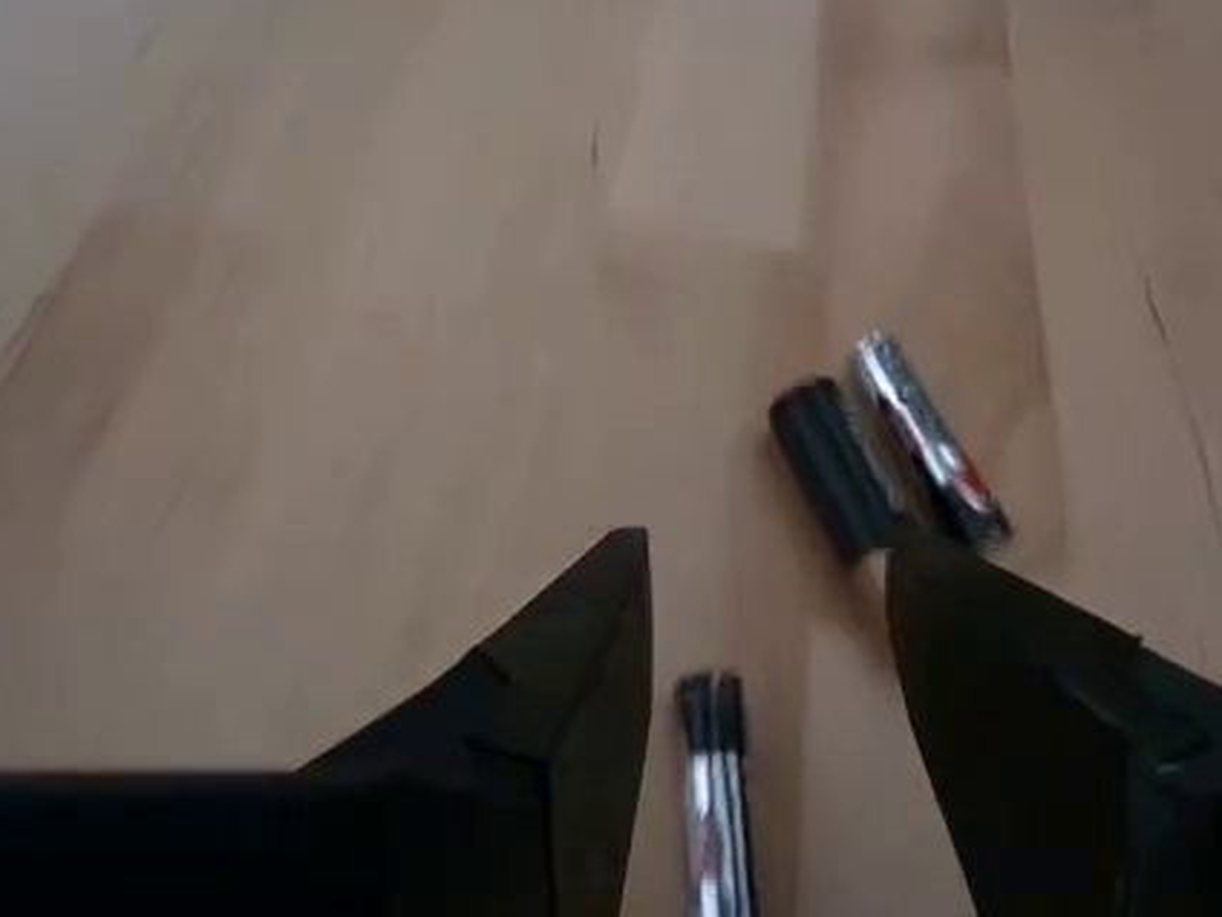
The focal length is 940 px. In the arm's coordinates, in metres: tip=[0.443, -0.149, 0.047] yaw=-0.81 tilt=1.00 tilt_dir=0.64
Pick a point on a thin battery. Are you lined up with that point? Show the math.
Thin battery: at (713, 788)
Going straight down, the gripper lands at: (706, 686)
Error right in the picture ≈ 0.001 m
Error up in the picture ≈ -0.015 m
Picture right, in the arm's axes = (cos(yaw), sin(yaw)) = (cos(-0.81), sin(-0.81)) = (0.689, -0.724)
Picture up, in the arm's axes = (-sin(yaw), cos(yaw)) = (0.724, 0.689)
Move = error right × picture right + error up × picture up = 0.001 × (0.689, -0.724) + (-0.015) × (0.724, 0.689) = (-0.010, -0.011) m
Target = tip + move = (0.443, -0.149) + (-0.010, -0.011) = (0.433, -0.160) m
Distance to move = √((-0.010)² + (-0.011)²) = 0.015 m
Lined up (within 0.02 m)? 0.015 < 0.02, so yes
